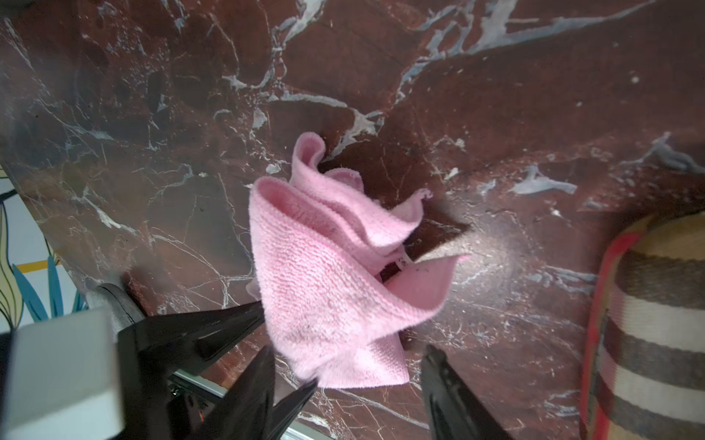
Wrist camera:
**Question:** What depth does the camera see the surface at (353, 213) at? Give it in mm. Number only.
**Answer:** 124

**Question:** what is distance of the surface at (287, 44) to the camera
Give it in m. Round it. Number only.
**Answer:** 0.14

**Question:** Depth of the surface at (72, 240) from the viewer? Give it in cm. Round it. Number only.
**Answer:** 37

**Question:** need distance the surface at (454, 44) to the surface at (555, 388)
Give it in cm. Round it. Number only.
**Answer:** 20

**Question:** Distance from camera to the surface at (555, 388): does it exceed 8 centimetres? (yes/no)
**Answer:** yes

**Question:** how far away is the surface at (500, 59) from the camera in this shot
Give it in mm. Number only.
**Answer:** 109

